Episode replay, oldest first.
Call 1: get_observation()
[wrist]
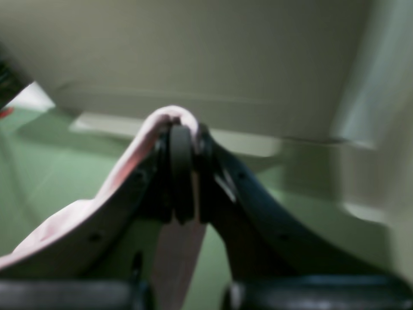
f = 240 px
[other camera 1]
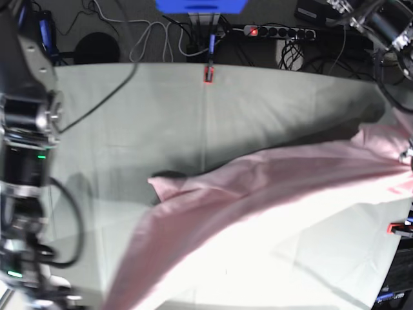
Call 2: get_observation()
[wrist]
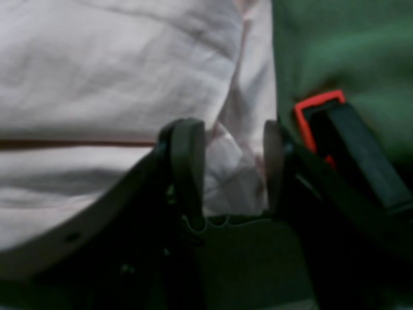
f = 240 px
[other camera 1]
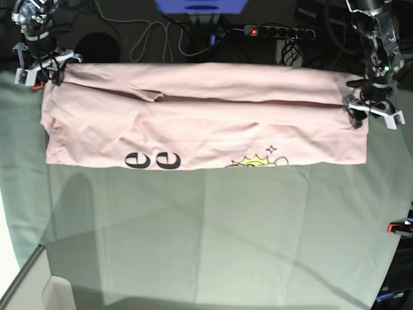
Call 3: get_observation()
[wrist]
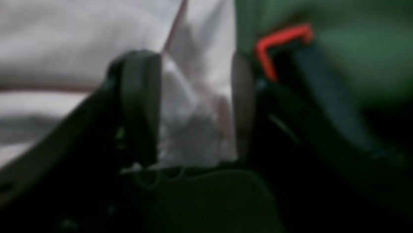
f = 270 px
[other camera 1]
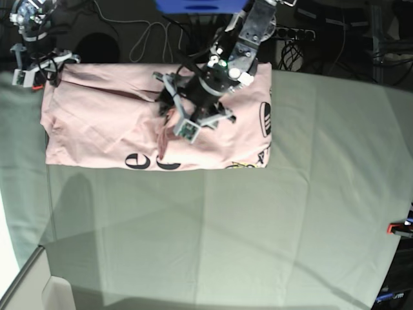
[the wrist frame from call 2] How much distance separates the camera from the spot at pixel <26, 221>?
It's roughly 5.1 inches from the lens.
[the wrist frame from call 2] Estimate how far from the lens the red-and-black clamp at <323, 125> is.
It's about 4.5 inches away.
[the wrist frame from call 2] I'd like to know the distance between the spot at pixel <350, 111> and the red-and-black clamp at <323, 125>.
It's about 0.6 inches.
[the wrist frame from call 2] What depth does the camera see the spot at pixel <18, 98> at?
It's about 4.9 inches away.
